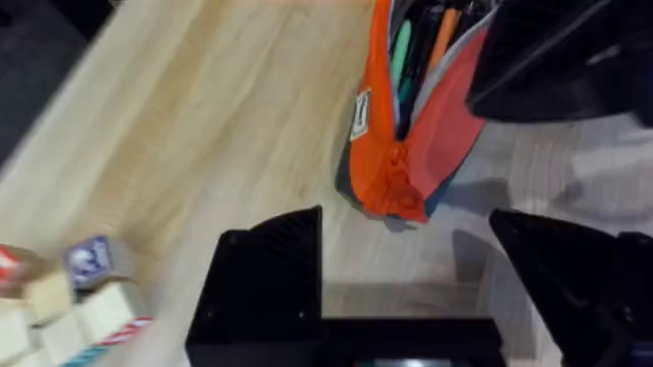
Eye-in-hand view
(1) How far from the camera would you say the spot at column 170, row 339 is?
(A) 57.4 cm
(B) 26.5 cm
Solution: (B)
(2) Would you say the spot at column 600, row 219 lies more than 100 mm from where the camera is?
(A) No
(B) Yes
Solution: (B)
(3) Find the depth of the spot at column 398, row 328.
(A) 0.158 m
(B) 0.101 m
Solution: (B)
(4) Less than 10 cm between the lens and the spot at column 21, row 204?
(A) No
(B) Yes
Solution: (A)
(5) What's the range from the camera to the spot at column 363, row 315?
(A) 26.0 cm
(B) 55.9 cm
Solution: (A)
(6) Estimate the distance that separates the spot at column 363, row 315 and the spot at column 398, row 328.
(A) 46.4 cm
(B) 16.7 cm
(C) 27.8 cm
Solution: (B)
